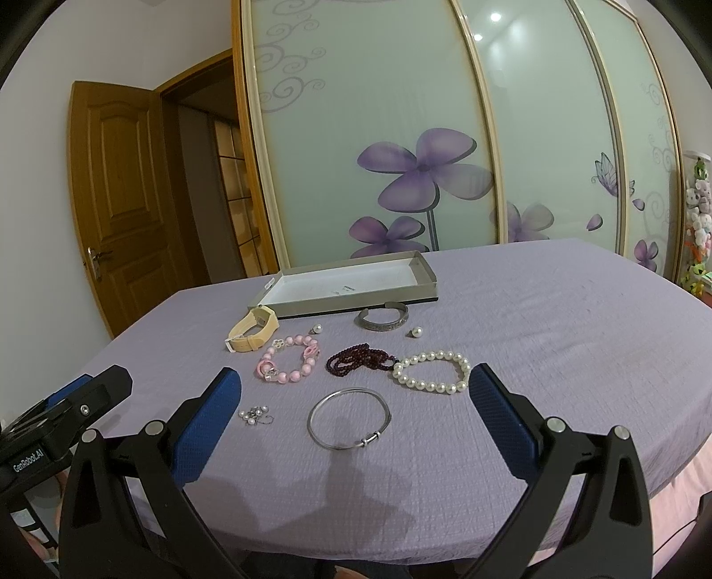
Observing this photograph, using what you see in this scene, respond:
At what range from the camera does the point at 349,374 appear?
0.269 m

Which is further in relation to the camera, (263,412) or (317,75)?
(317,75)

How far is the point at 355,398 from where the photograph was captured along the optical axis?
235 mm

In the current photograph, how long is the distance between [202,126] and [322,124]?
2060 millimetres

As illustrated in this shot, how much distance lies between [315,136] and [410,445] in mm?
929

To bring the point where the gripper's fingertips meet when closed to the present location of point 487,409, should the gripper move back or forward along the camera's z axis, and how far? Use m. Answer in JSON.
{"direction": "back", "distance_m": 0.043}

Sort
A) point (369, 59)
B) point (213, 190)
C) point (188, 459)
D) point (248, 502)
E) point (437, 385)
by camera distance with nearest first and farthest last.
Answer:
1. point (188, 459)
2. point (248, 502)
3. point (437, 385)
4. point (369, 59)
5. point (213, 190)

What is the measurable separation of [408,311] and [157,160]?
192.2cm

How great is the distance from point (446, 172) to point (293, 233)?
1.911 ft

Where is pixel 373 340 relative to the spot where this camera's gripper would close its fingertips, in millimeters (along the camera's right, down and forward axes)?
(20, 24, 193)

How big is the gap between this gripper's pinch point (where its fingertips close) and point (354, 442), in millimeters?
100

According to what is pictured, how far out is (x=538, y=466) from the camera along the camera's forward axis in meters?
0.051

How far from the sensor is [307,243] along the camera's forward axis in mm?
975

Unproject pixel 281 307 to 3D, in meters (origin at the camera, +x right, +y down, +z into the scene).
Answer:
(-0.113, 0.029, 0.405)

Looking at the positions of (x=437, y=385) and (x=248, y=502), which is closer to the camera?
(x=248, y=502)

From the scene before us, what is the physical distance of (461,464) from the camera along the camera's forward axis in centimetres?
14.9

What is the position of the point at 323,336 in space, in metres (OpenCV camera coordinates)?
(-0.041, 0.062, 0.348)

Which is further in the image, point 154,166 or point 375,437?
point 154,166

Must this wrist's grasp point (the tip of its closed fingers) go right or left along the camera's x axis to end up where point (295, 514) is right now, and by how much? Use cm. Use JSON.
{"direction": "left", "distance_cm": 4.0}

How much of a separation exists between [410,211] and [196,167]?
79.81 inches

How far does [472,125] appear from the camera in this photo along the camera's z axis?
0.778m

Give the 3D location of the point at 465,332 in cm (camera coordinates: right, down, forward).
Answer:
(12.8, 5.1, 29.8)

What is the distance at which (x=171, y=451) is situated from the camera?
0.181 feet

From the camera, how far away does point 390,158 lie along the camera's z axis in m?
0.849

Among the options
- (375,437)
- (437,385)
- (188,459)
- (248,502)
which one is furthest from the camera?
(437,385)

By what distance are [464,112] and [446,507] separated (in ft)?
3.412

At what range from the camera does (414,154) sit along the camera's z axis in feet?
2.750
